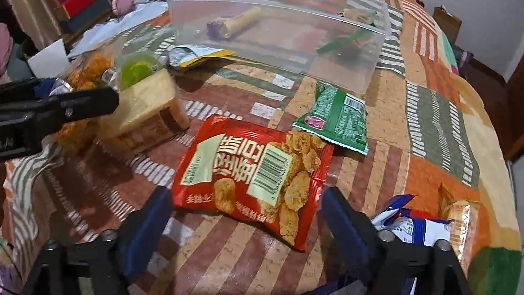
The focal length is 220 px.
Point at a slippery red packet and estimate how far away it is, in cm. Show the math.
Pixel: (247, 171)
Edge pixels: (237, 219), (269, 128)
Span in pixels = √((269 − 237)² + (219 − 128)²) = 96 px
Real span ≈ 5.9 cm
Depth = focal length × real span / span in pixels = 220 × 5.9 / 96 = 13.5 cm
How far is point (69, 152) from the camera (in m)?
0.192
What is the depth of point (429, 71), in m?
0.225
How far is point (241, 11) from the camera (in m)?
0.205
